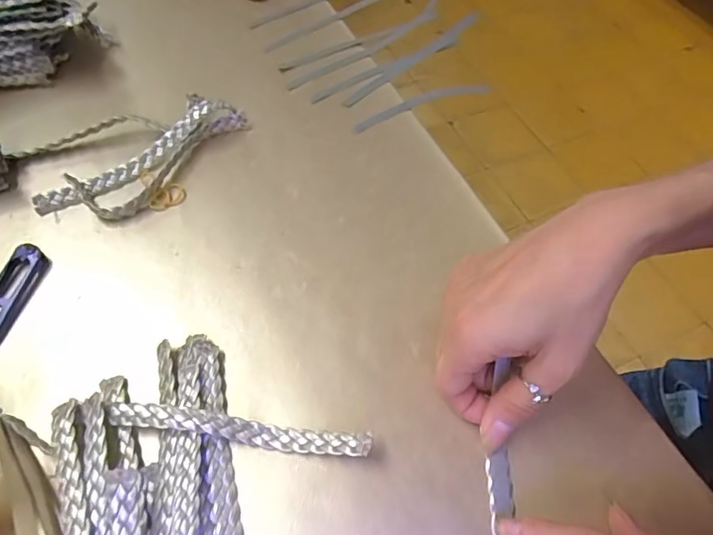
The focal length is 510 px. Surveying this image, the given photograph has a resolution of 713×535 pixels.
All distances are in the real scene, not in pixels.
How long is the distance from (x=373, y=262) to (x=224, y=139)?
0.158 m

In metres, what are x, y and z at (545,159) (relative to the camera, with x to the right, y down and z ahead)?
(0.525, -0.301, 1.421)

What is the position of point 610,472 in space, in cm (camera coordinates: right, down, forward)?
(13.7, 11.1, 27.6)

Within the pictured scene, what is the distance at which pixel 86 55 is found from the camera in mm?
436

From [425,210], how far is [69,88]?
30.7 centimetres

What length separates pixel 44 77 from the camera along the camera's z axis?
415mm

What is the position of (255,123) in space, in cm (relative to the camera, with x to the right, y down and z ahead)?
(-7.9, -11.3, 40.3)

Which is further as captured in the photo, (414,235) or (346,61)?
(346,61)

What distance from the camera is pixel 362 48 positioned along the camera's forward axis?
45.9 centimetres

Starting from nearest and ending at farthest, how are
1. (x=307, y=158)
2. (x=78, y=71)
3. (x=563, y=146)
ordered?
(x=307, y=158) → (x=78, y=71) → (x=563, y=146)

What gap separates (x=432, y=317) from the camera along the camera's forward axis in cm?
31.6

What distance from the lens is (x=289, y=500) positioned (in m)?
0.261

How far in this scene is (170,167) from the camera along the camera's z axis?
0.366 metres

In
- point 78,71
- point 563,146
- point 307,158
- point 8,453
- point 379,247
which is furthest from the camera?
point 563,146

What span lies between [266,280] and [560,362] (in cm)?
18.0

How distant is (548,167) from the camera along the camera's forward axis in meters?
1.408

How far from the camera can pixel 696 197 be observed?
253 mm

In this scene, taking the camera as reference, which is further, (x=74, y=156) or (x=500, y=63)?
(x=500, y=63)

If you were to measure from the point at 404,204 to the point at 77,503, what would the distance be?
0.858 ft

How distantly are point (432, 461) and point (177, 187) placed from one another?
0.252 metres

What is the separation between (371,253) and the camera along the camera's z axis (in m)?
0.344

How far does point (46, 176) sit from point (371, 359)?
0.269m

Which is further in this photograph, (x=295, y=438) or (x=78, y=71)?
(x=78, y=71)
